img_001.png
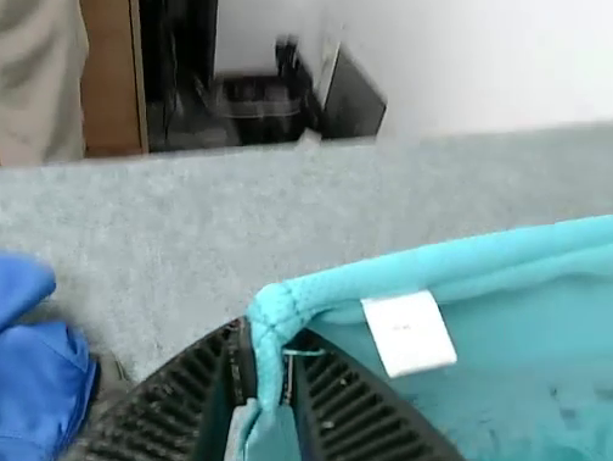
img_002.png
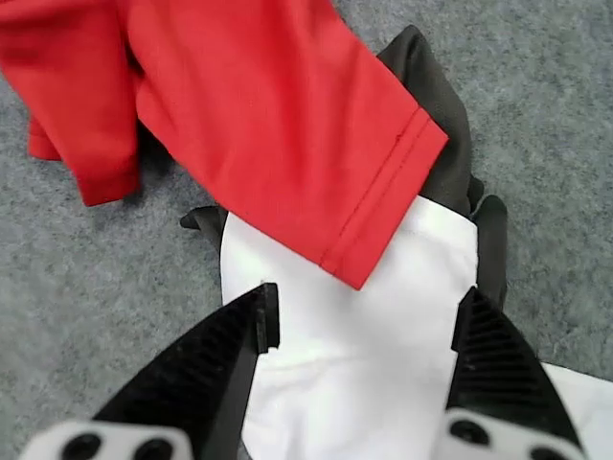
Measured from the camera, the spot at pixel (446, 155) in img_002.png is 23.3 cm away.
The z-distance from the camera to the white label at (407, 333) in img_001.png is 12.8 cm.
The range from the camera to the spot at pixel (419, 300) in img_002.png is 23.1 cm.
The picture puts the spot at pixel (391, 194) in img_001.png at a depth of 61.2 cm.
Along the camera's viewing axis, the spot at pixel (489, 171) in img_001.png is 65.0 cm out.
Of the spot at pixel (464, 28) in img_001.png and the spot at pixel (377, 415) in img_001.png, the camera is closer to the spot at pixel (377, 415) in img_001.png.
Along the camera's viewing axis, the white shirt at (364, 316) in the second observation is 23.1 cm out.
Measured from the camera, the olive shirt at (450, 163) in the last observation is 23.3 cm away.
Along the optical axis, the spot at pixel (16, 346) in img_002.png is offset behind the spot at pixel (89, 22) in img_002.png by 3.3 cm.
